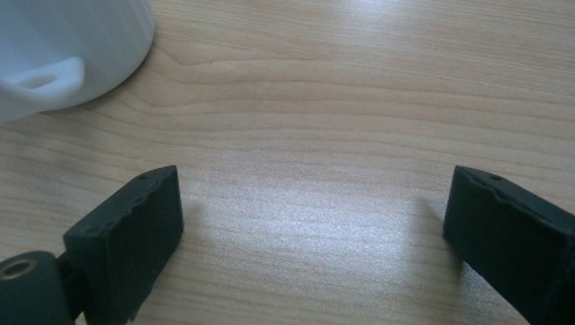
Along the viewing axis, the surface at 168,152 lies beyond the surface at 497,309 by 1 in.
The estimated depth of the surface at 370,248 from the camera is 4 in.
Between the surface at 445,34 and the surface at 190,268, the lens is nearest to the surface at 190,268.
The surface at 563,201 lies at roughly 4 in from the camera.
